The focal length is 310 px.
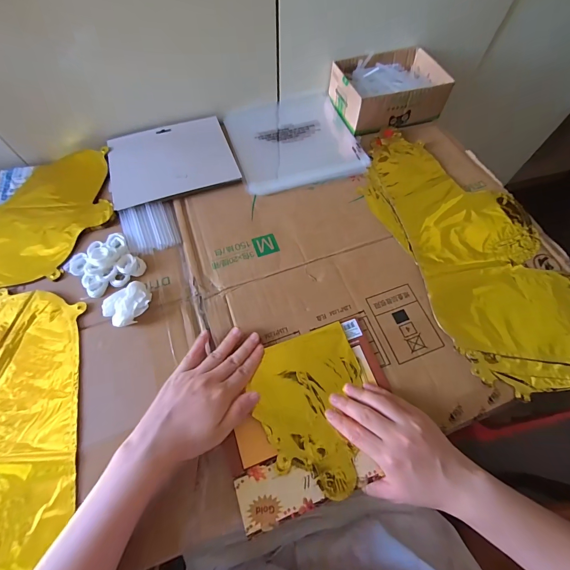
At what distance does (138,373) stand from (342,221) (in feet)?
1.119

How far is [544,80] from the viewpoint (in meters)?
0.962

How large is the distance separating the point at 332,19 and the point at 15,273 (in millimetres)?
696

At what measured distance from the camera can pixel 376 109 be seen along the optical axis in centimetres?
51.0

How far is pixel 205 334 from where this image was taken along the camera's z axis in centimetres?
36.9

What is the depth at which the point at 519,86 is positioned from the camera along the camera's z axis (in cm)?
102.1

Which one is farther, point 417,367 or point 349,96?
point 349,96

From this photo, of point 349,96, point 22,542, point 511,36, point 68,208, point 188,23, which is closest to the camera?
point 22,542

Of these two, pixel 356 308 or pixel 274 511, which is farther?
pixel 356 308

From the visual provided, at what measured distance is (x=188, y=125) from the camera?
1.762 feet

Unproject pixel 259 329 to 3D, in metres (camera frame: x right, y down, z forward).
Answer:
(-0.032, 0.054, 0.388)

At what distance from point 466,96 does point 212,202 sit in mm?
1220

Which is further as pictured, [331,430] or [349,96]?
[349,96]

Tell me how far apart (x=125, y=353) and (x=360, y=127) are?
51.5 cm

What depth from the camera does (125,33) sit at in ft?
1.713

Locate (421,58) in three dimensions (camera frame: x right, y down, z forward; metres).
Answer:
(0.264, -0.441, 0.564)

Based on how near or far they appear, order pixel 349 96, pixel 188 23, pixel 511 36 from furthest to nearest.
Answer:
pixel 511 36 → pixel 188 23 → pixel 349 96

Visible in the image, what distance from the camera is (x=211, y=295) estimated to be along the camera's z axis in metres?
0.406

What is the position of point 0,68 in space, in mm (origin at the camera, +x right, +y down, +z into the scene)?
(-404, -308, 419)

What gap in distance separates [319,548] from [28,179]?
0.690 m

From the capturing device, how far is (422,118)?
0.554 m

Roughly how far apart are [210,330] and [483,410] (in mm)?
334

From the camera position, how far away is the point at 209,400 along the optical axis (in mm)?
313
